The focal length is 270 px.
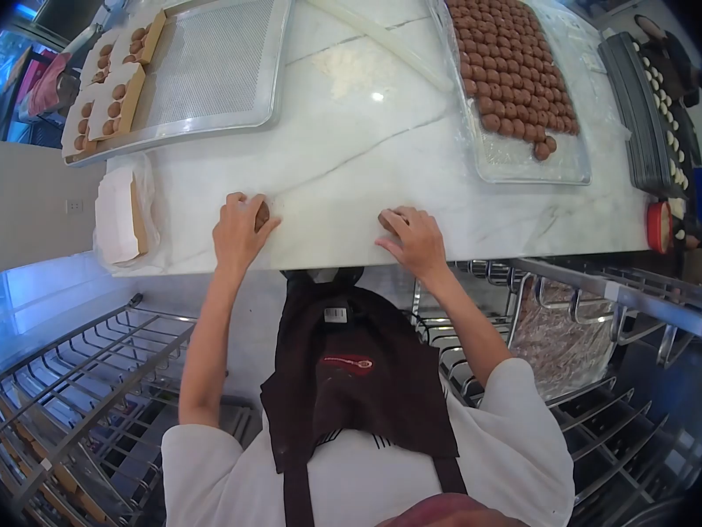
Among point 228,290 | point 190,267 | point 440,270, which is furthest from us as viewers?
point 190,267

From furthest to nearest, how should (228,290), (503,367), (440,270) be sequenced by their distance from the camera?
(440,270)
(228,290)
(503,367)

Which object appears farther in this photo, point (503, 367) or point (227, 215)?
point (227, 215)

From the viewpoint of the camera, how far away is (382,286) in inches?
53.81

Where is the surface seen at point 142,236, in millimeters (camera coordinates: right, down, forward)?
(-394, -52, 397)

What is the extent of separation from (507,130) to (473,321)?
1.341 ft

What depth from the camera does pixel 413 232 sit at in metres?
0.43

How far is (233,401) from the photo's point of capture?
0.58 m

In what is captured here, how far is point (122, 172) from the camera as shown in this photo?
1.234 ft

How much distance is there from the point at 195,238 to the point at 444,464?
21.94 inches

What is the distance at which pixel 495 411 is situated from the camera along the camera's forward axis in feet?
0.79

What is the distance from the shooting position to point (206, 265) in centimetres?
50.7

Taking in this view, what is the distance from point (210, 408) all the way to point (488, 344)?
441 millimetres

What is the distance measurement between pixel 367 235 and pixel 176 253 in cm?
39.2

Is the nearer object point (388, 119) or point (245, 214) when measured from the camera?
point (245, 214)

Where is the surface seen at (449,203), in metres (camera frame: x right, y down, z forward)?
(0.191, -0.116, 0.494)

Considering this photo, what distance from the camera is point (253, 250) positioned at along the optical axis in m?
0.43

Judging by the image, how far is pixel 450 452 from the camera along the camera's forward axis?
198 millimetres

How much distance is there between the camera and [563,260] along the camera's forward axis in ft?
3.15

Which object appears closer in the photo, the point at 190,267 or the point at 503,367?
the point at 503,367

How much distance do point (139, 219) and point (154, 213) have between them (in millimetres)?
45

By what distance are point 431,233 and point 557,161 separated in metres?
0.43

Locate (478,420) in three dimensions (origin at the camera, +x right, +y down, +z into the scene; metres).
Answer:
(0.139, 0.170, 0.233)
